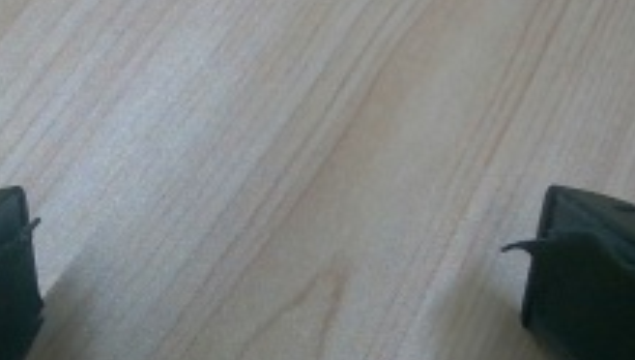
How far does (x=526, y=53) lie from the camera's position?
0.437ft

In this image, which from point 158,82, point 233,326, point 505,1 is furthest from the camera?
point 505,1

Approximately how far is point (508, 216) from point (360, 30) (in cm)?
4.7

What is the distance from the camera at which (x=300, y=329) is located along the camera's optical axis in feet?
0.32

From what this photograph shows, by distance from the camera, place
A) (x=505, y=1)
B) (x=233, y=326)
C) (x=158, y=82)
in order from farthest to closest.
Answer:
(x=505, y=1)
(x=158, y=82)
(x=233, y=326)

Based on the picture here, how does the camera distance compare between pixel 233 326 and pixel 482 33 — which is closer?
pixel 233 326

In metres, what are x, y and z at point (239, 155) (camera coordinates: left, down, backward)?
(0.014, -0.004, -0.113)

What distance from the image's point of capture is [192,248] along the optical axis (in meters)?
0.10

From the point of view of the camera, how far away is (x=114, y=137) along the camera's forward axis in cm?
11.1

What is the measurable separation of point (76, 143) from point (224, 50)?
0.03 meters

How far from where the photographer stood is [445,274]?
0.352 feet

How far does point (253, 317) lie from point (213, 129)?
3.6cm

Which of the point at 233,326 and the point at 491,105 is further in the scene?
the point at 491,105

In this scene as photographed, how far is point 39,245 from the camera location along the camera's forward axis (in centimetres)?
9.9

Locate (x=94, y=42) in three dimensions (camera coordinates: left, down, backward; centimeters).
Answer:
(4.4, -2.7, -12.1)

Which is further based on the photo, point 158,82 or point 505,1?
point 505,1

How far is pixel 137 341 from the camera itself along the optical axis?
0.307ft

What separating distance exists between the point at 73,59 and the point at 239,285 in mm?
56

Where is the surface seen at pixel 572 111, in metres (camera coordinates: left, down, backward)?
(-0.048, -0.013, -0.128)

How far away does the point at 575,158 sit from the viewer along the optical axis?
0.12 meters

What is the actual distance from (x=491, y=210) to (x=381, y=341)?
0.03m

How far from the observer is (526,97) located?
0.419ft
